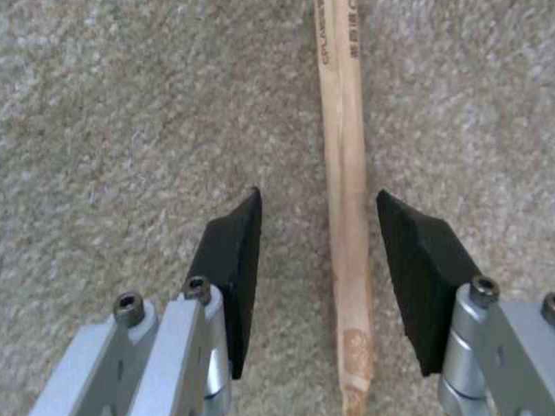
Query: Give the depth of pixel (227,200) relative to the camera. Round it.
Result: 13 cm
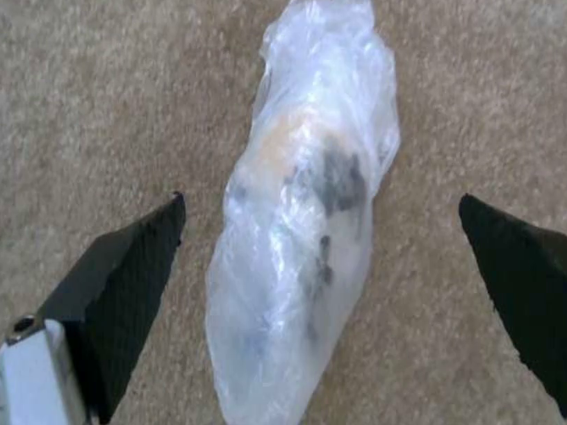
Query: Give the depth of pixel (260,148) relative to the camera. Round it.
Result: 14 cm
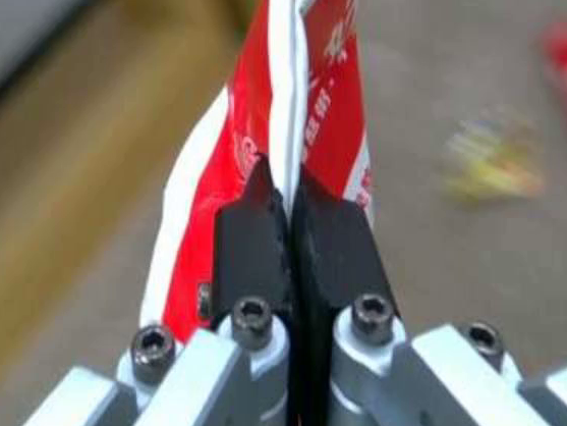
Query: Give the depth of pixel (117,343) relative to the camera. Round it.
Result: 70 cm
